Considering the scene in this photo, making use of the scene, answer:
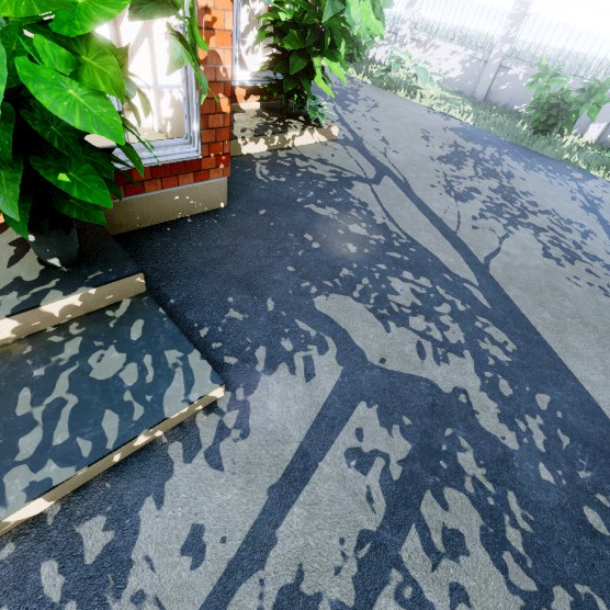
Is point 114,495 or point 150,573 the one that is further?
point 114,495

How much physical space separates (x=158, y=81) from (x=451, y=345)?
4.09 metres

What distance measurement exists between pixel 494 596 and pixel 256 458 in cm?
138

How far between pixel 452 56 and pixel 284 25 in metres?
8.95

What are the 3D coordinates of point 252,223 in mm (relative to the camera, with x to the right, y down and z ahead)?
(-560, -885, 3819)

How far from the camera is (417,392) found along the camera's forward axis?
255 cm

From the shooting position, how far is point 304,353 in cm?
264

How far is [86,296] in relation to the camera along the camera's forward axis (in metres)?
2.32

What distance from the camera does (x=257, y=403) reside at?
228 cm

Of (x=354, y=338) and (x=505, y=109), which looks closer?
(x=354, y=338)

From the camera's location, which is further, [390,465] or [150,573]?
[390,465]

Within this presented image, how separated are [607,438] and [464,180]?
4568 mm

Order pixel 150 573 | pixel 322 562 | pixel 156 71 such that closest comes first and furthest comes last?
pixel 150 573 → pixel 322 562 → pixel 156 71

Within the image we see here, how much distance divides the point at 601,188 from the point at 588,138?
3495mm

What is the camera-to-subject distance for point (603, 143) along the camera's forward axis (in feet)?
29.7

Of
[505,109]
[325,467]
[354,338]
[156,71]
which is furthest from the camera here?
[505,109]

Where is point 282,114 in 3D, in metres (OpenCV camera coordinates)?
(-0.37, -3.21, 5.94)

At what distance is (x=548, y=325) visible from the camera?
338 centimetres

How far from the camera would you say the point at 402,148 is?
6516 millimetres

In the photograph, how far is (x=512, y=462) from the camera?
7.44 feet

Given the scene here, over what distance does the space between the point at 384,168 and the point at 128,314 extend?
4652mm

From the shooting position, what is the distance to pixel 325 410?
2.32 meters

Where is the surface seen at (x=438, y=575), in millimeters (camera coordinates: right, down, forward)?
(673, 1362, 1754)
